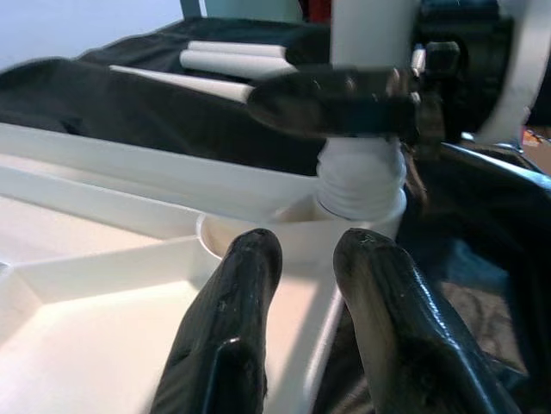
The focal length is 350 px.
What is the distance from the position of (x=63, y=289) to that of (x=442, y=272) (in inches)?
8.12

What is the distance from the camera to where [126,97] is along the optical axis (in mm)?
370

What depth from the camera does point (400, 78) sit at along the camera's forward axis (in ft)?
0.45

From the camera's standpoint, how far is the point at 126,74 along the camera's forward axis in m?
0.40

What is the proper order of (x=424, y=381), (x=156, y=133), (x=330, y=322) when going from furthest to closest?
(x=156, y=133), (x=330, y=322), (x=424, y=381)

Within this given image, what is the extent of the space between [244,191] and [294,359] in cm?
11.8

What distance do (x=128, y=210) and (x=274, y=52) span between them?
1.092 feet

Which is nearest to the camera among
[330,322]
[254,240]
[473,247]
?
[254,240]

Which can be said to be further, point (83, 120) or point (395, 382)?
point (83, 120)

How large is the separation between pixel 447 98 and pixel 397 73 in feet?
0.08

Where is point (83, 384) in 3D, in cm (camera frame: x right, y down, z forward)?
(-8.5, 7.7, 15.0)

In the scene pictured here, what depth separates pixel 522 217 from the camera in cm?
21.2

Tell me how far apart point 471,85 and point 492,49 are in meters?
0.01

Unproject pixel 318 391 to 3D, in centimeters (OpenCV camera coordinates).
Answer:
(1.7, 8.0, 15.1)

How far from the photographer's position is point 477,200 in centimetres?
22.9

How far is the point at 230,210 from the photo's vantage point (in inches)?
9.20

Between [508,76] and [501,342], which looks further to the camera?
[501,342]

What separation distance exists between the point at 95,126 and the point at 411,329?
0.36 meters

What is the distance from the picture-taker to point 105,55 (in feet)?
1.90

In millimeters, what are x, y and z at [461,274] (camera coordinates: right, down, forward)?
(101, 38, 193)

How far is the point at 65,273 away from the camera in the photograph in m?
0.18

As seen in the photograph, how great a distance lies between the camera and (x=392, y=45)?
14.7 centimetres
